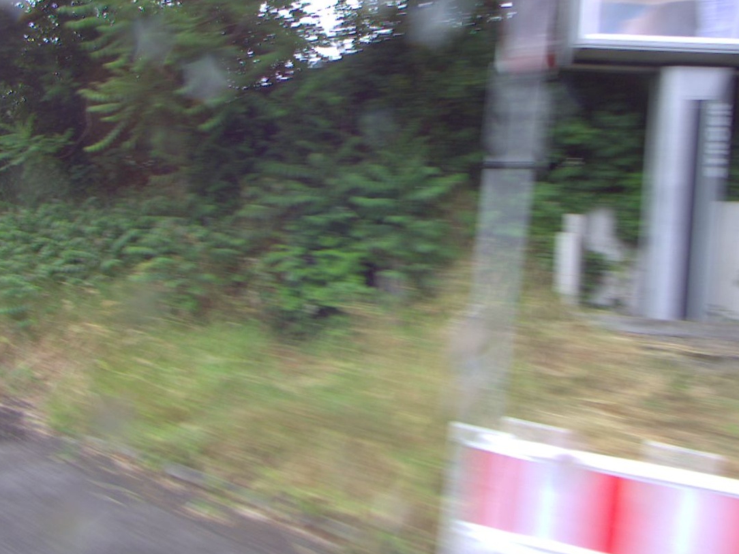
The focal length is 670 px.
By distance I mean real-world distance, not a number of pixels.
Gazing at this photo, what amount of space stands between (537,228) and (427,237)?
1.23 m

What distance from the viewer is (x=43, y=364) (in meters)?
7.29

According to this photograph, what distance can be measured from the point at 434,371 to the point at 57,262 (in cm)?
604

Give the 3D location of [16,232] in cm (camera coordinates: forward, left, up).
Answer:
(947, 504, 62)

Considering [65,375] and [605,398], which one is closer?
[605,398]

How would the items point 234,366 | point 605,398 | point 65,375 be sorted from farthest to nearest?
point 65,375 → point 605,398 → point 234,366

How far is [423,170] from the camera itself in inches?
303

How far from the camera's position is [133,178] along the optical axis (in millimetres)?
12468

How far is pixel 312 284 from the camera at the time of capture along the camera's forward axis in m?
7.64

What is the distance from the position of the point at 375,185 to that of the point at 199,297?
2.53m

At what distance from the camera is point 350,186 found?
7575mm

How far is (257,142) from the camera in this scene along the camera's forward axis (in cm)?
1075

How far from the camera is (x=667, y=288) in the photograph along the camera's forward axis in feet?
22.0

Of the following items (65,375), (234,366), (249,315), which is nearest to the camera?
(234,366)

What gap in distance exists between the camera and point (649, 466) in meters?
4.45

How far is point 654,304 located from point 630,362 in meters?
1.04

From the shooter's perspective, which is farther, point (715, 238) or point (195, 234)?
point (195, 234)

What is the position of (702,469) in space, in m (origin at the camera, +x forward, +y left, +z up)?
(4.45, -2.18, -1.22)

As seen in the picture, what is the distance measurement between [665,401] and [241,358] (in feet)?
11.9

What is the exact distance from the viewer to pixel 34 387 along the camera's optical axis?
6852 mm

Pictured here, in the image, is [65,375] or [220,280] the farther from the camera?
[220,280]

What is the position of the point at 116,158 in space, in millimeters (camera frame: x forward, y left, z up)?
(11508, 4350, 1951)

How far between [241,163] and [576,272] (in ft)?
17.8
